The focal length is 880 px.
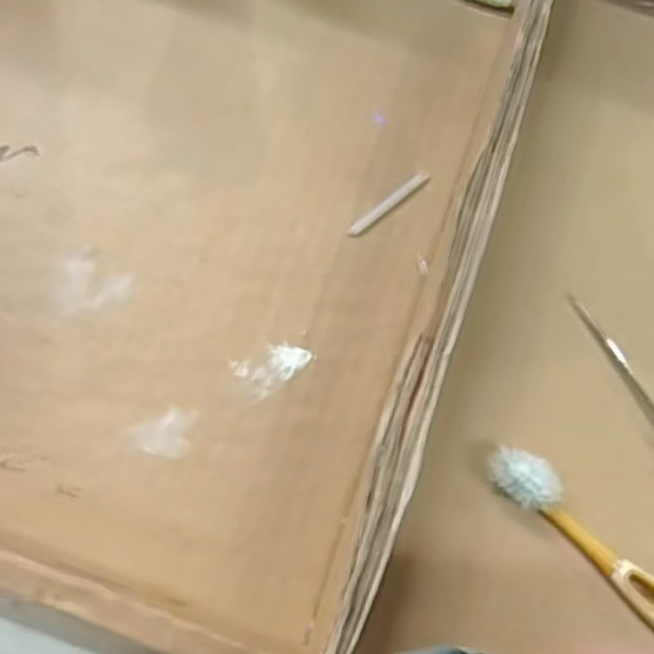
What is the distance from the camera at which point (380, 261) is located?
0.373 m

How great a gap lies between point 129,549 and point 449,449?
12.9cm

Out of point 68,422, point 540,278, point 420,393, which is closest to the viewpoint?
point 420,393

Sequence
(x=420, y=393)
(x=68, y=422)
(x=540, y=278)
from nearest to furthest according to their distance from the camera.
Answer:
(x=420, y=393)
(x=68, y=422)
(x=540, y=278)

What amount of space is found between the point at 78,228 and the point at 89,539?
130 mm

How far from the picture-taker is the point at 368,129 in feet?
1.301

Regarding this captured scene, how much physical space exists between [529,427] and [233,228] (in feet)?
0.481

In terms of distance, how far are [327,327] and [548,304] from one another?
0.303ft

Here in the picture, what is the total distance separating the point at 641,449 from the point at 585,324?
0.055m

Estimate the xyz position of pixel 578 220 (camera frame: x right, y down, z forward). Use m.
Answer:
(0.108, -0.045, 0.387)

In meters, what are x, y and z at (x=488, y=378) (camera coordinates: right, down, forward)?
(0.065, 0.021, 0.357)

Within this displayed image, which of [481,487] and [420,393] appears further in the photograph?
[481,487]

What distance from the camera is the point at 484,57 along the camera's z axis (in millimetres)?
409

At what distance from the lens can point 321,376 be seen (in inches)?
13.98

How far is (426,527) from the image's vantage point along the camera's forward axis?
0.336 m

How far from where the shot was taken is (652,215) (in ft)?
1.275

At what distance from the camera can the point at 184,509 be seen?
0.332 m

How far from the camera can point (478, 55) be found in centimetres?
41.0

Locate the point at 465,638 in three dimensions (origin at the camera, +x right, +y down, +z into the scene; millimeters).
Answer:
(52, 116, 328)

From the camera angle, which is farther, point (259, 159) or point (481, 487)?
point (259, 159)

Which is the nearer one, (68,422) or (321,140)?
(68,422)

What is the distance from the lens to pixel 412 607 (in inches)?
12.94
